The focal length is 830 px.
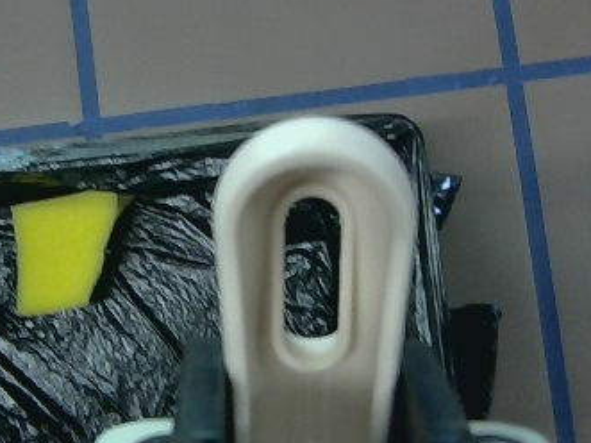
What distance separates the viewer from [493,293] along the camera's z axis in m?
0.451

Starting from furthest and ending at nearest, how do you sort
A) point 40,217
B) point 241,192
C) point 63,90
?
point 63,90 > point 40,217 > point 241,192

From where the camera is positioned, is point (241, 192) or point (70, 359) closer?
point (241, 192)

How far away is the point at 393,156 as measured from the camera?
0.407ft

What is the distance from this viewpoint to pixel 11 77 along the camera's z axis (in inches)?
17.95

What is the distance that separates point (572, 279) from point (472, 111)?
10.5 centimetres

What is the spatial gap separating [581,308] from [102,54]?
0.971 ft

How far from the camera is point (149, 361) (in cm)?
43.2

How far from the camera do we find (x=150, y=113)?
0.457 metres

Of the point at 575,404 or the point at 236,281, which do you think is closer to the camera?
the point at 236,281

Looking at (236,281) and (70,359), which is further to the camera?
(70,359)

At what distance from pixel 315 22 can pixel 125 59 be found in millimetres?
109

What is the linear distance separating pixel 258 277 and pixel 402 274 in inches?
0.89

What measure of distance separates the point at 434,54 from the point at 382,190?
1.171 ft

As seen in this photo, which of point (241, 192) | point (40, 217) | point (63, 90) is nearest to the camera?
point (241, 192)

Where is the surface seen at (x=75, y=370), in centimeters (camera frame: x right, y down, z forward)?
(-11.6, 7.8, 43.1)

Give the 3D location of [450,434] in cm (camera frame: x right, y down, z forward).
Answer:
(2.2, 3.0, 11.8)

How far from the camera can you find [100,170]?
41.0 cm

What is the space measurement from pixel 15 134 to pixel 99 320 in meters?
0.116

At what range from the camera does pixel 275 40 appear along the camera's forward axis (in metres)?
0.462

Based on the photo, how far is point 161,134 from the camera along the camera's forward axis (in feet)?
1.495

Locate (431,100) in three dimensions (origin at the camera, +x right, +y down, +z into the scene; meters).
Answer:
(0.075, -0.067, 0.459)

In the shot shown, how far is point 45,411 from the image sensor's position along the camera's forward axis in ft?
1.410
